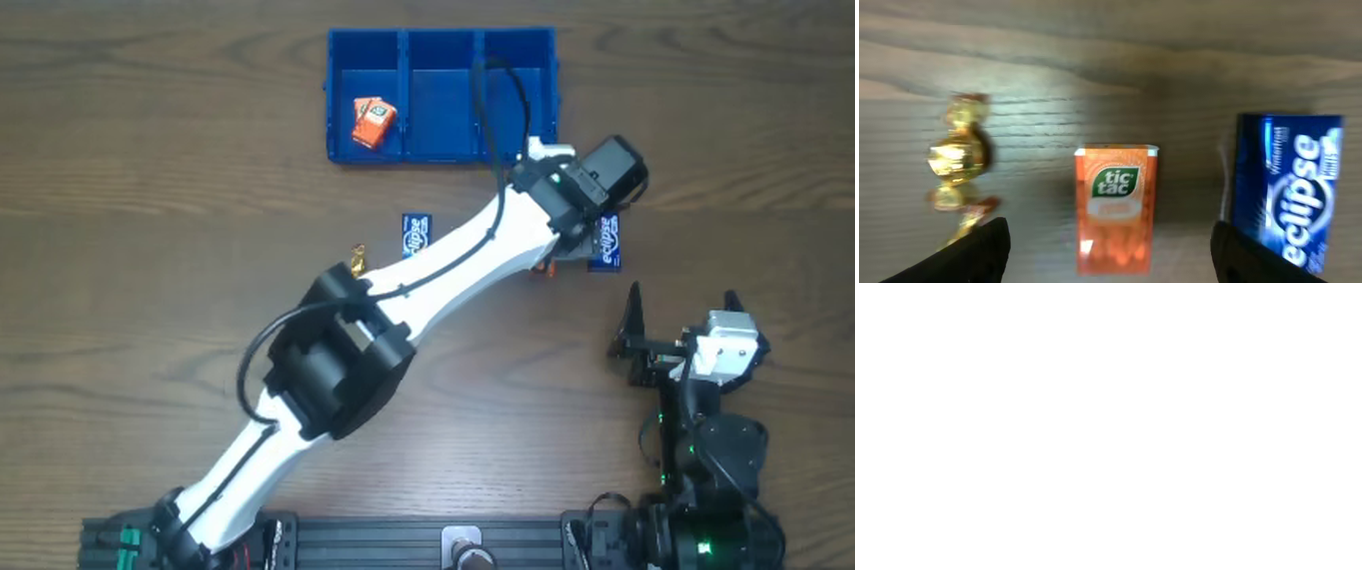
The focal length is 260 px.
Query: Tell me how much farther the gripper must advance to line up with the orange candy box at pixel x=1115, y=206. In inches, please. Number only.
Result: 1.1
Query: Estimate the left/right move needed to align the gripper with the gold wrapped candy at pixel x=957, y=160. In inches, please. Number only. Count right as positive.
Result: -2.9
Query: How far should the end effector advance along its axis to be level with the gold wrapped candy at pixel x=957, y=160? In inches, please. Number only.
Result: 1.2
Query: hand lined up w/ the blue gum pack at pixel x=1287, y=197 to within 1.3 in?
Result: no
